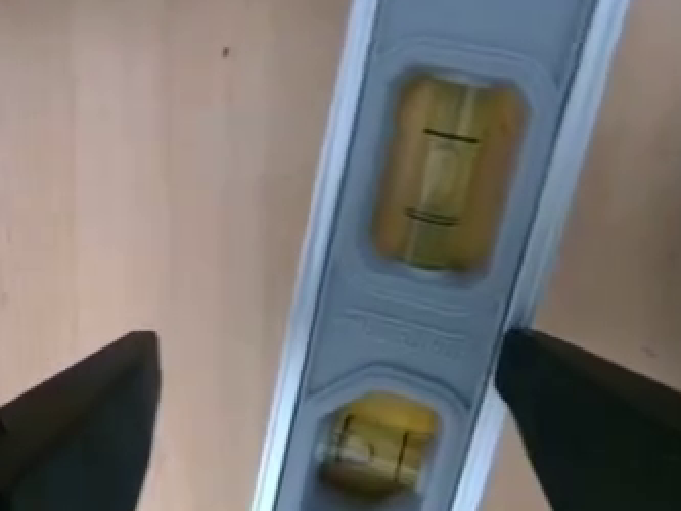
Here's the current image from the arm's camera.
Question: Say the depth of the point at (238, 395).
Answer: 13.3 centimeters

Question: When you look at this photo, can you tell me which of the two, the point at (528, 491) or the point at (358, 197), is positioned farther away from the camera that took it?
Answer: the point at (528, 491)

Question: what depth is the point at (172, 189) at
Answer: 12.6 centimeters

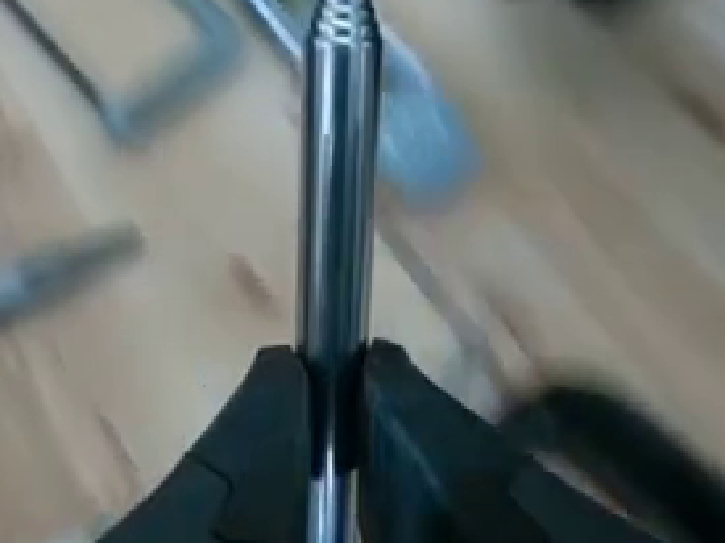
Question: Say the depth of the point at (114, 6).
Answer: 37.9 centimeters

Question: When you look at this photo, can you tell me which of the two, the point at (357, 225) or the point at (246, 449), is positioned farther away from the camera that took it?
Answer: the point at (357, 225)

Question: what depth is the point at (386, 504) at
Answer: 8.4 centimeters

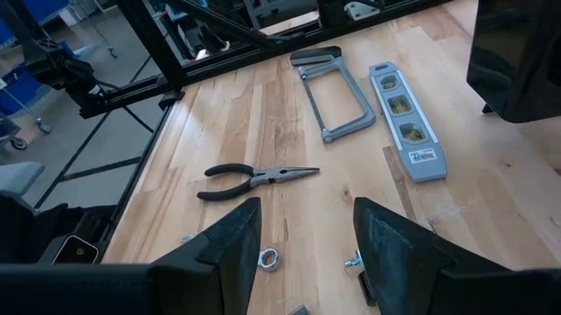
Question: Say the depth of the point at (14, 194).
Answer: 50.0 centimeters

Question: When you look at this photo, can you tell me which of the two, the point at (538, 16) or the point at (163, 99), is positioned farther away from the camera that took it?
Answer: the point at (163, 99)

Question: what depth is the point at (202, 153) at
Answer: 44.2 centimeters

